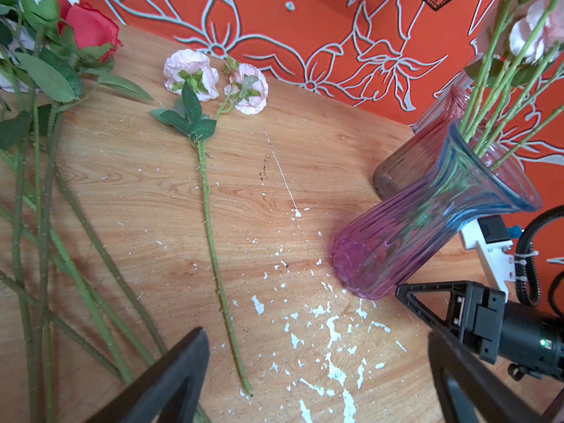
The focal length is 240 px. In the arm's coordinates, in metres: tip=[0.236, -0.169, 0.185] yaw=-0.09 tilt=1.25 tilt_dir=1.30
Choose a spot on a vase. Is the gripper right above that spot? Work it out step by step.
Vase: at (392, 239)
Where the gripper would land: (221, 390)
Error right in the picture ~ 0.131 m
Error up in the picture ~ 0.123 m
Picture right, in the arm's axes = (cos(yaw), sin(yaw)) = (cos(-0.09), sin(-0.09)) = (0.996, -0.090)
Picture up, in the arm's axes = (-sin(yaw), cos(yaw)) = (0.090, 0.996)
Move = error right * picture right + error up * picture up = 0.131 * (0.996, -0.090) + 0.123 * (0.090, 0.996) = (0.142, 0.111) m
New position = tip + move = (0.236, -0.169) + (0.142, 0.111) = (0.378, -0.058) m
Distance to move = sqrt(0.142**2 + 0.111**2) = 0.180 m
Lined up (within 0.02 m)? 0.180 >= 0.02, so no
